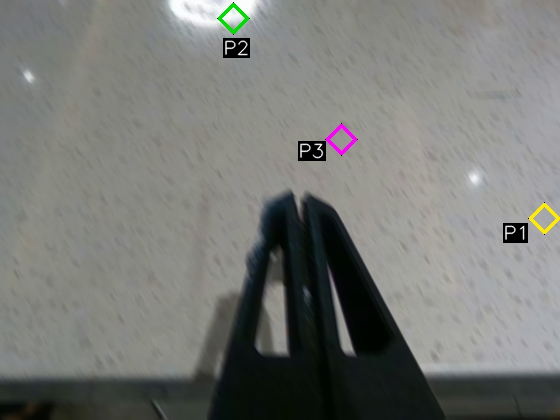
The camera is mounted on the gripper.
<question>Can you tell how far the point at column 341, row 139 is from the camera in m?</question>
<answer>0.243</answer>
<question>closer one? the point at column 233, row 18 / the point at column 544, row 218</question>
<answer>point at column 544, row 218</answer>
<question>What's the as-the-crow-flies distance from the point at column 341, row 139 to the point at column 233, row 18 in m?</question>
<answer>0.121</answer>
